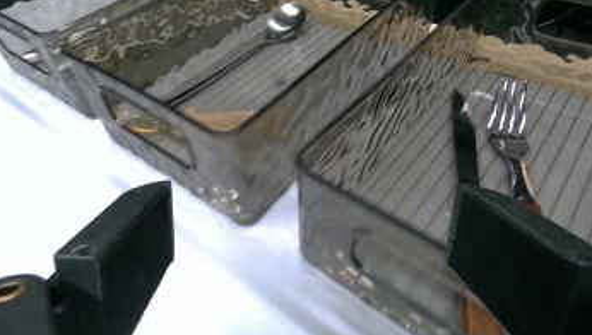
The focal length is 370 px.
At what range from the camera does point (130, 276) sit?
0.231ft

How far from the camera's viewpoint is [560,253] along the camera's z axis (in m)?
0.067

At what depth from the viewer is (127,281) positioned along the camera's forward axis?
0.069m

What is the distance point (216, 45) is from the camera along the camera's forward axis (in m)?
0.358

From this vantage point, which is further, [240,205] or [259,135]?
[240,205]

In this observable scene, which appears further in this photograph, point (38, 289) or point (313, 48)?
point (313, 48)

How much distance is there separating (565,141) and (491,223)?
226 mm

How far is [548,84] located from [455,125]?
9.8cm

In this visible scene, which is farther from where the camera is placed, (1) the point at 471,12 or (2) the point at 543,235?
(1) the point at 471,12

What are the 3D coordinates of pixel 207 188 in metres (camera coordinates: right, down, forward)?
(-0.053, 0.013, 0.219)

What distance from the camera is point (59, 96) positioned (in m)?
0.313

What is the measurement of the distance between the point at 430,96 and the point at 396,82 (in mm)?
83

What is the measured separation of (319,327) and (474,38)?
258mm

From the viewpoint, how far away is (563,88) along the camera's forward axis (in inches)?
11.76

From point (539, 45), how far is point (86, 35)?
0.343 metres

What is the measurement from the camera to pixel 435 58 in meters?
0.248

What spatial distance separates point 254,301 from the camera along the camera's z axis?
0.192 m

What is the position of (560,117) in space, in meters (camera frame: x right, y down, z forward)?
(0.189, -0.036, 0.277)

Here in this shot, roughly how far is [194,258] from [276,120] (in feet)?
0.302

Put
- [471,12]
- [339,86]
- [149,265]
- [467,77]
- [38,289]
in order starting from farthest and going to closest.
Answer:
[467,77] → [471,12] → [339,86] → [149,265] → [38,289]

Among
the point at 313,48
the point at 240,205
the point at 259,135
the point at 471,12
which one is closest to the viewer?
the point at 259,135

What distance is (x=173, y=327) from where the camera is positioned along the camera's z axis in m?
0.183

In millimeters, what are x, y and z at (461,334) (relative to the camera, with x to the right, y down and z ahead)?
(67, 68, 153)
